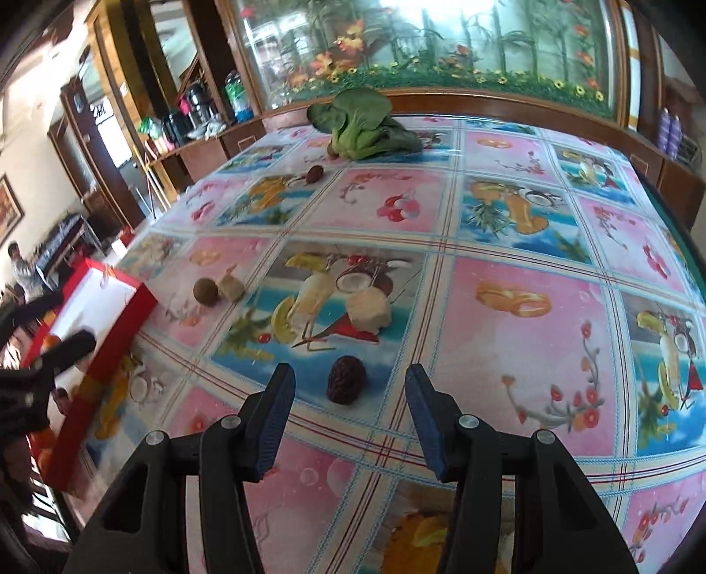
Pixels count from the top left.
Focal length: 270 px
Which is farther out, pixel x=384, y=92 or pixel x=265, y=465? pixel x=384, y=92
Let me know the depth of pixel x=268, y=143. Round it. 50 centimeters
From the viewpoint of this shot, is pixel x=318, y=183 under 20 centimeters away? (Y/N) N
